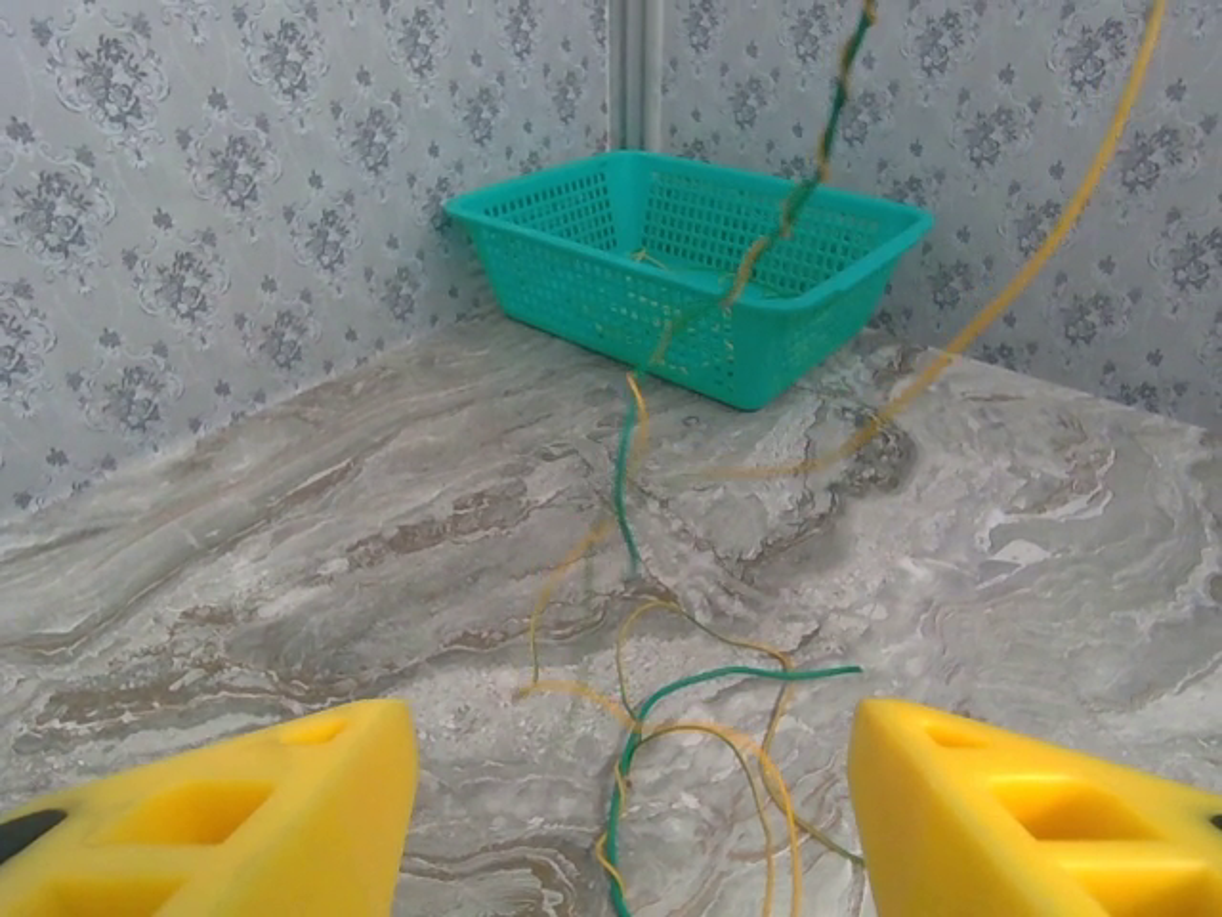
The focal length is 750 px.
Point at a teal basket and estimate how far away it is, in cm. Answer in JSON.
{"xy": [642, 234], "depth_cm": 80.8}
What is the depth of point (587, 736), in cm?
34.2
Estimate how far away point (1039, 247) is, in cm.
62.9
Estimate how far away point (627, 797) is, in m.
0.318
